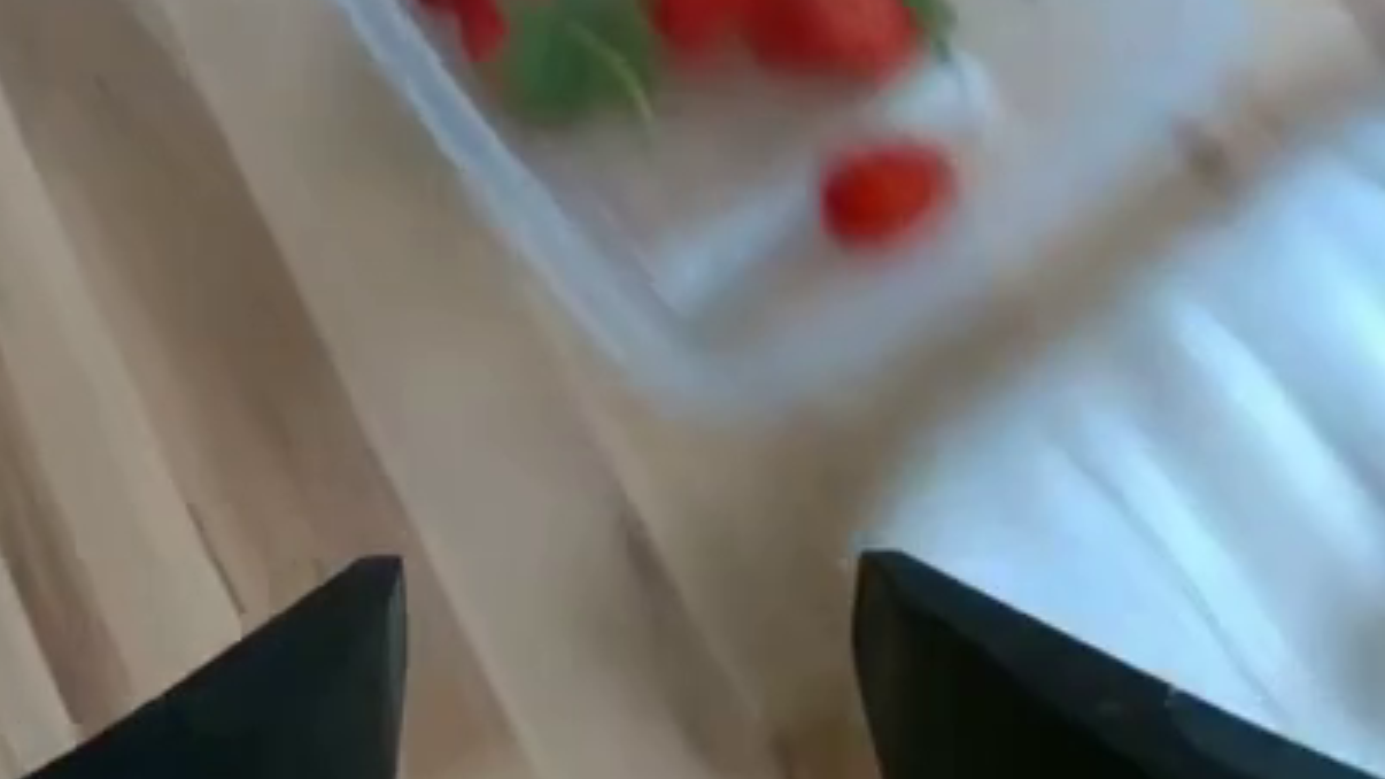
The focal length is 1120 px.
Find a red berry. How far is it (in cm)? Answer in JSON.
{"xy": [887, 184], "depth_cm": 23.1}
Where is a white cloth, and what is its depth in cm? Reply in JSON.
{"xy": [1286, 487], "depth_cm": 18.9}
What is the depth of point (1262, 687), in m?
0.19
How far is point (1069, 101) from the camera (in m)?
0.23
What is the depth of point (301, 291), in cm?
25.1
